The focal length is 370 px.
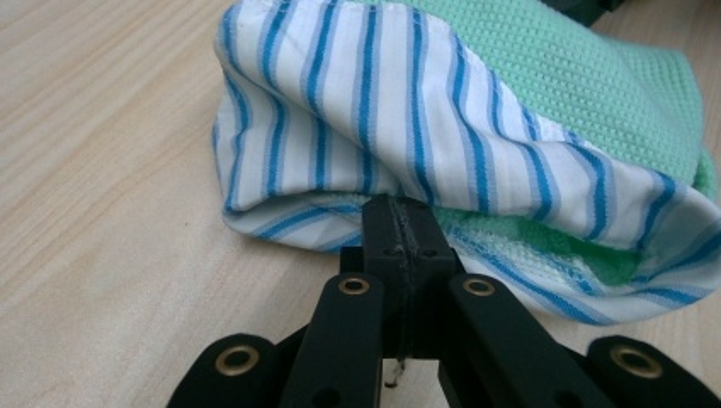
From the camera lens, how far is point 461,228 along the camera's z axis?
0.298 ft

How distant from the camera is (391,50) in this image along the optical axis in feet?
0.336

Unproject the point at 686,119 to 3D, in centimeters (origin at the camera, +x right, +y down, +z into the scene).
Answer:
(10.9, -2.8, 12.3)

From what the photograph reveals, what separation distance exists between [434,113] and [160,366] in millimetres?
105

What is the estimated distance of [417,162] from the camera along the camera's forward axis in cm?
9.0

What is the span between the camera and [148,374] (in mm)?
105

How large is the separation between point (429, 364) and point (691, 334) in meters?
0.094

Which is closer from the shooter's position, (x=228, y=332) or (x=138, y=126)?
(x=228, y=332)

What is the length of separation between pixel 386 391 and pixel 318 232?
0.159 ft

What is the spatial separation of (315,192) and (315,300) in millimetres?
34

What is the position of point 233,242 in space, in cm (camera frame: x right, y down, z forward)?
(-4.2, 1.2, 12.1)

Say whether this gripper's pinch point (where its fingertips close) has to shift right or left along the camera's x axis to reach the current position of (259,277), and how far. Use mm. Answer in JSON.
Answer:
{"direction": "left", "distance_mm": 42}

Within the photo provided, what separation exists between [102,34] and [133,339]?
0.399 ft

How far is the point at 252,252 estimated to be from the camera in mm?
120

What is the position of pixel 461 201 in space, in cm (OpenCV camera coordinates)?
(2.4, -0.1, 8.9)

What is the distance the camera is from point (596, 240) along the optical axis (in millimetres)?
93

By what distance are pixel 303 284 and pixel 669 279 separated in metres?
0.099

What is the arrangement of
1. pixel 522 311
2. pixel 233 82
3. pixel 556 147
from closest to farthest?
pixel 522 311 → pixel 556 147 → pixel 233 82

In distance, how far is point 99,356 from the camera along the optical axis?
10.6cm

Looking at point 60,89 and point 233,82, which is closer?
point 233,82

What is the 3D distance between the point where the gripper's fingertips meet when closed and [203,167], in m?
0.070

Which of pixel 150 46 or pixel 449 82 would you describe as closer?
pixel 449 82

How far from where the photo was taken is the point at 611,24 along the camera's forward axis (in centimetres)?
17.6

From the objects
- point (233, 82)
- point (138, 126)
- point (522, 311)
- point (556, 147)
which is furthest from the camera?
point (138, 126)

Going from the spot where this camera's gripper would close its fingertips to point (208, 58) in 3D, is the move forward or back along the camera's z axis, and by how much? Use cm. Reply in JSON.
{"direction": "forward", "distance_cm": 3.4}

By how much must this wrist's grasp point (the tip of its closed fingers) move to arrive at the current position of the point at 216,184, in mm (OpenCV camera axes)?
(-60, -14, 15)

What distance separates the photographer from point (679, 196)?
0.276 ft
